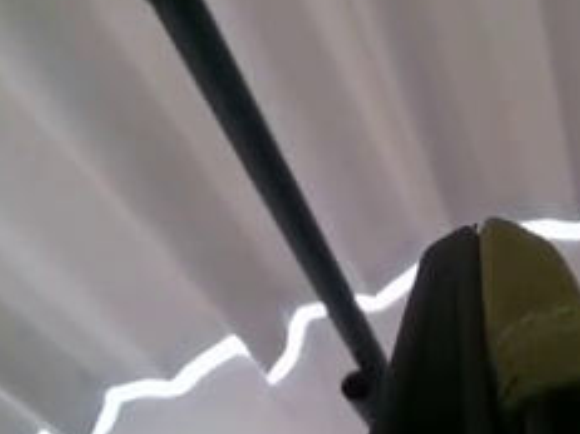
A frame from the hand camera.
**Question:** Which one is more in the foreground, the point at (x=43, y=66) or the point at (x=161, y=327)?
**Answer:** the point at (x=43, y=66)

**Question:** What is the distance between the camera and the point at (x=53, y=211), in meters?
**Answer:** 1.22 metres

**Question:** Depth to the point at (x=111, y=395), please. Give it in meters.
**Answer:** 1.54 metres

